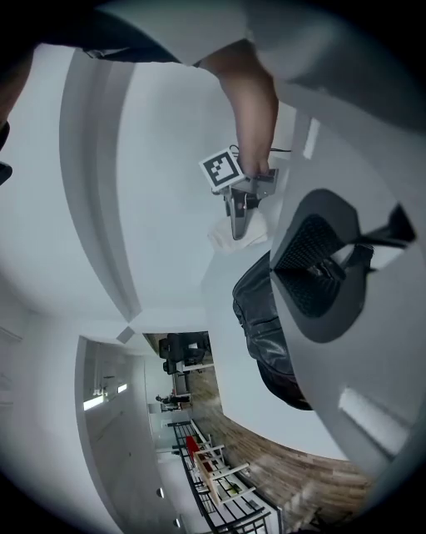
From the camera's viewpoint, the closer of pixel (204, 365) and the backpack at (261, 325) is the backpack at (261, 325).
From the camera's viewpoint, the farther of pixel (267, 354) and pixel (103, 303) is pixel (103, 303).
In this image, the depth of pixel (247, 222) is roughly 28.7cm.
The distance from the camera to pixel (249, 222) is 28.9cm.
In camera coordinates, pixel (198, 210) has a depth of 61.7cm.
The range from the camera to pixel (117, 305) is 93.6cm.
